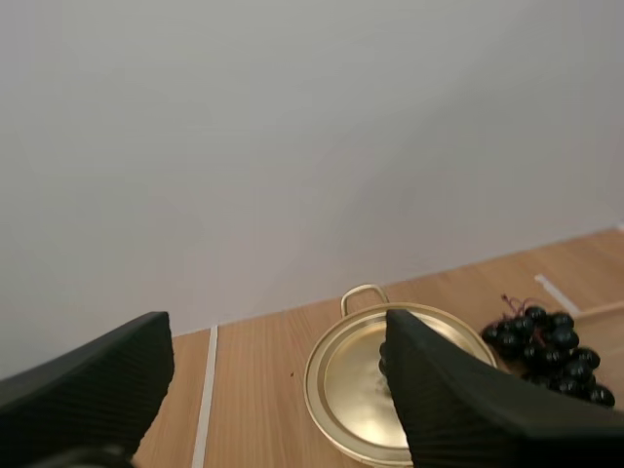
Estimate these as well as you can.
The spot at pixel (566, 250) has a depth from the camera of 0.528 metres.
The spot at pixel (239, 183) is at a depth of 0.439 metres.
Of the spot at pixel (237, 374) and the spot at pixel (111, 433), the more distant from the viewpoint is the spot at pixel (237, 374).
